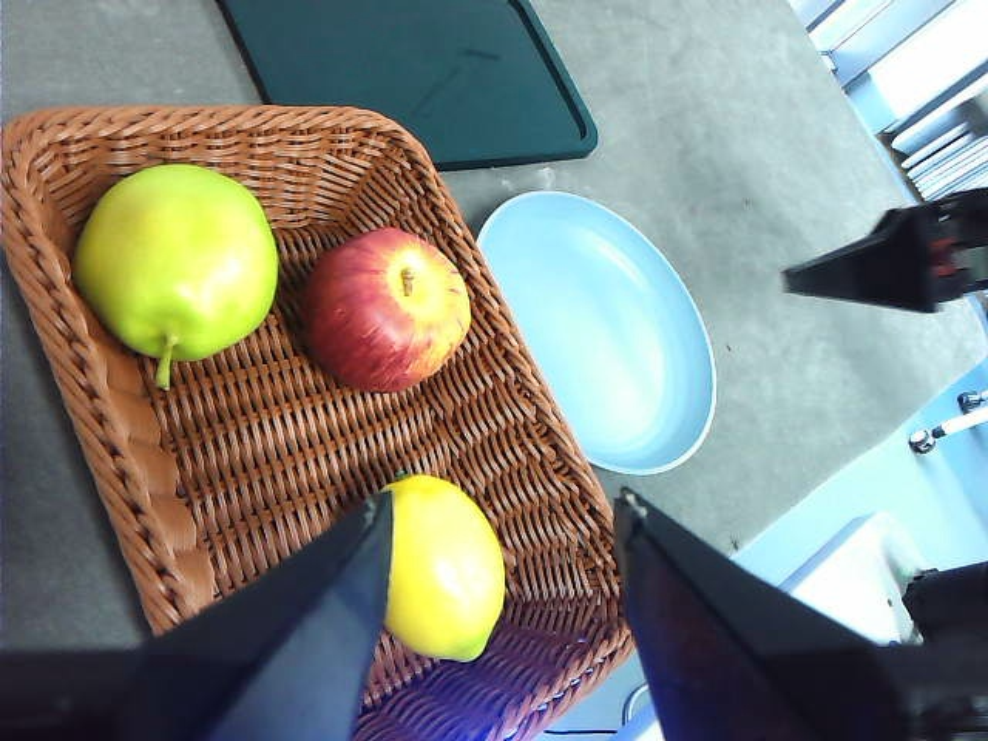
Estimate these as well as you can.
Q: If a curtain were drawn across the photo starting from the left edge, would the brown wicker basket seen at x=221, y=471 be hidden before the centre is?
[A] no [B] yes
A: B
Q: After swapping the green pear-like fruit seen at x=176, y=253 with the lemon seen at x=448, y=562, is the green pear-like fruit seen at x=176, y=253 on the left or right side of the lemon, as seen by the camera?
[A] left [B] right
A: B
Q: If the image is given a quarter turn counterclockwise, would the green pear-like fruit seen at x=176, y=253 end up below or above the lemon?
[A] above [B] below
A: B
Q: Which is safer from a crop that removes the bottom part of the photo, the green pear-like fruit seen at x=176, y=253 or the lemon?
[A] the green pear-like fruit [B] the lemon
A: A
